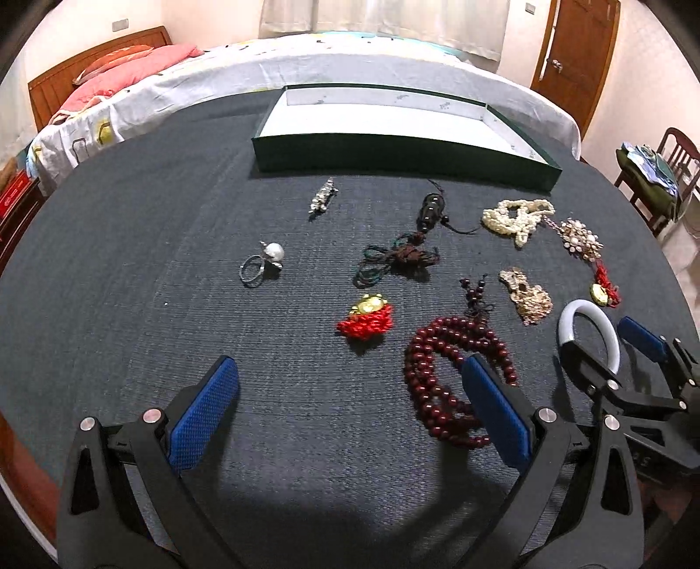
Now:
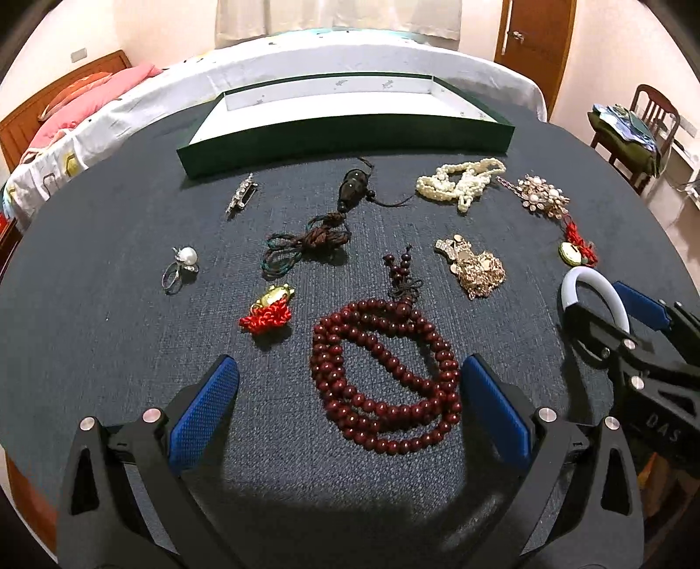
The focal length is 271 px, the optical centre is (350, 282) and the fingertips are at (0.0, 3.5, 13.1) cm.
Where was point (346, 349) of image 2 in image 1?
[435, 358]
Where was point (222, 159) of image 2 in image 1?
[299, 158]
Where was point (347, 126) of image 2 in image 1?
[420, 147]
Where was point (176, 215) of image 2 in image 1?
[247, 206]
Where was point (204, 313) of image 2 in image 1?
[292, 311]
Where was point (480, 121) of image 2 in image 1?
[534, 161]
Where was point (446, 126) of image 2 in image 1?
[506, 162]
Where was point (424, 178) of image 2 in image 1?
[490, 211]
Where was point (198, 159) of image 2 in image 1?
[273, 153]
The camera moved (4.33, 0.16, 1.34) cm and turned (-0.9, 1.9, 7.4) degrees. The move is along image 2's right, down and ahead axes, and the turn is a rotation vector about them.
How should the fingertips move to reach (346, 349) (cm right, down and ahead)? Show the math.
Same point in image 1: (435, 358)
Lens distortion: small
Without the rotation = (435, 358) rotated by (0.9, -1.9, -7.4) degrees = (434, 342)
Disparity in x = 434 - 346 = 88 px
Pixels from centre = 434 - 350 = 84 px
Depth = (focal length * move right - pixels from centre * move ahead) / disparity = (271 * 4.33 - 84 * 1.34) / 88 = (1173.43 - 112.56) / 88 = 1060.87 / 88 = 12.1 cm
Right of the camera = (x - centre x) * depth / focal length = (346 - 350) * 12.1 / 271 = -0.2 cm
Down from the camera = (y - centre y) * depth / focal length = (349 - 282) * 12.1 / 271 = 3.0 cm
Offset = (right, down, depth) - fingertips = (-0.2, 3.0, 12.1) - (0.0, 3.5, 13.1) = (-0.2, -0.5, -1.0) cm
Between the fingers? yes
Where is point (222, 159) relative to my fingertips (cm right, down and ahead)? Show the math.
Same point in image 1: (299, 158)
Lens distortion: too large to triangulate
Estimated depth: about 19.2 cm
Right of the camera: about -10.7 cm
Down from the camera: about -10.3 cm
Offset = (right, down, depth) - fingertips = (-10.7, -10.3, 19.2) - (0.0, 3.5, 13.1) = (-10.7, -13.8, 6.1) cm
Between the fingers? no
